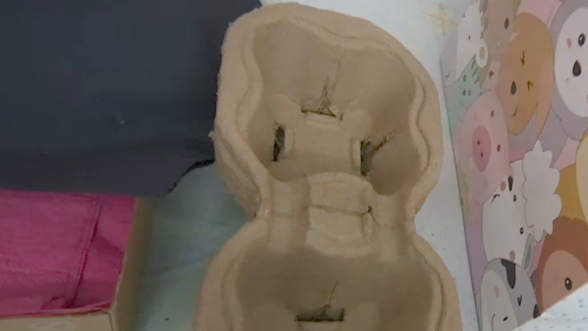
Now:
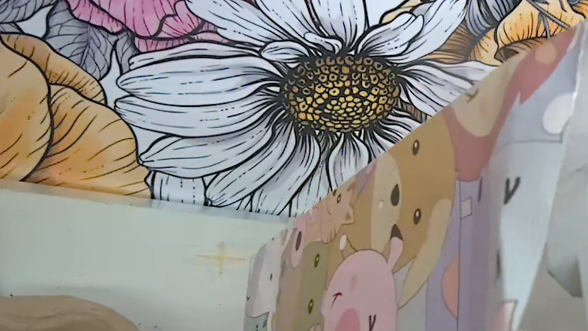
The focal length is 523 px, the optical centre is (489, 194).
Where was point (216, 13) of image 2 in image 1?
out of view
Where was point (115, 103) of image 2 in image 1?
out of view
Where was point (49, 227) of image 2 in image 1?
out of view
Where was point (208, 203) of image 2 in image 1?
out of view
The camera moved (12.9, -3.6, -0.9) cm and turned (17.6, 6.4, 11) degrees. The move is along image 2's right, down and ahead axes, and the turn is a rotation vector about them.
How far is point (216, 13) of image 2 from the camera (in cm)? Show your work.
In image 1: out of view, so can't triangulate
Depth by eye ≈ 41.2 cm
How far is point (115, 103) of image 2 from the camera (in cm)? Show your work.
In image 1: out of view, so can't triangulate
Depth by eye ≈ 42.7 cm
